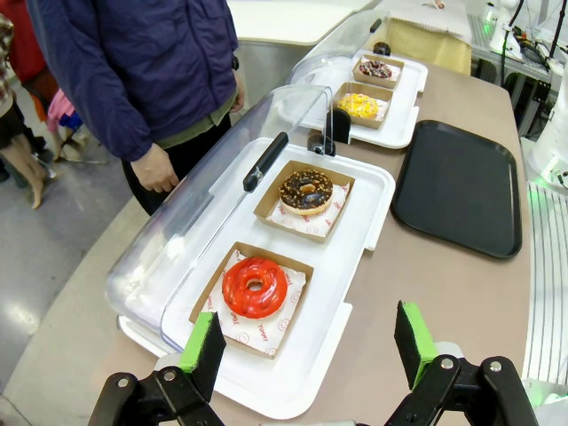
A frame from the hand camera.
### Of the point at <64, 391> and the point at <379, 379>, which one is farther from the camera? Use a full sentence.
For the point at <379, 379> versus the point at <64, 391>, the deeper object is the point at <64, 391>.

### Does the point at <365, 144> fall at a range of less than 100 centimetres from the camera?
yes

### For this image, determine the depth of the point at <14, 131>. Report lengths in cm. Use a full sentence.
From where the picture was taken, the point at <14, 131> is about 165.8 centimetres away.

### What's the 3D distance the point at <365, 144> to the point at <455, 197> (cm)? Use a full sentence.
The segment joining the point at <365, 144> and the point at <455, 197> has a length of 22.1 centimetres.

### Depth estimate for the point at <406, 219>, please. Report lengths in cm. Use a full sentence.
Along the camera's viewing axis, the point at <406, 219> is 52.7 centimetres out.

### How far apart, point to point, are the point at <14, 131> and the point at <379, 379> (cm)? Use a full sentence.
Between the point at <14, 131> and the point at <379, 379>, the distance is 255.9 centimetres.

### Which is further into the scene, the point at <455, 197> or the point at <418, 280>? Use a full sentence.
In this photo, of the point at <455, 197> and the point at <418, 280>, the more distant one is the point at <455, 197>.

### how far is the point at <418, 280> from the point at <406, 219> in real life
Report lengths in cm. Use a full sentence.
From the point at <406, 219> to the point at <418, 280> it is 11.3 centimetres.

